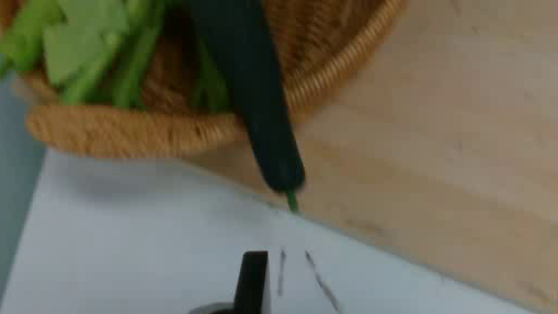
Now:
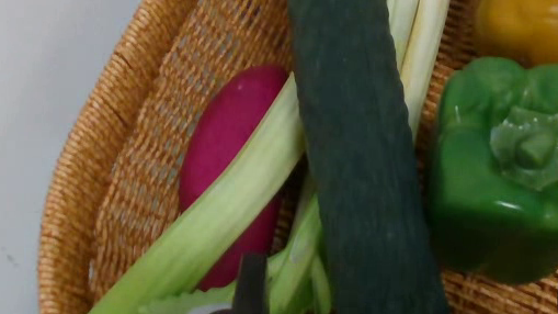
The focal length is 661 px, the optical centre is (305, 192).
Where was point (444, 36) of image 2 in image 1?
out of view
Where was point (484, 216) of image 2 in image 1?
out of view
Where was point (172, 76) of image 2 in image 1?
out of view
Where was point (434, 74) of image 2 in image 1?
out of view
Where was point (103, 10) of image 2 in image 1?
out of view
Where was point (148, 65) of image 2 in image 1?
out of view
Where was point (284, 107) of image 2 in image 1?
out of view
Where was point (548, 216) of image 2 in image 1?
out of view
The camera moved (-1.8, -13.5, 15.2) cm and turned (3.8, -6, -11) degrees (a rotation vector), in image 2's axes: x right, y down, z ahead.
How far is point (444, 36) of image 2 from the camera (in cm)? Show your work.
Match in image 1: out of view, so can't triangulate
Depth by eye ≈ 33.0 cm
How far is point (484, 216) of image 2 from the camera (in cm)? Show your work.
Match in image 1: out of view, so can't triangulate
Depth by eye ≈ 20.7 cm
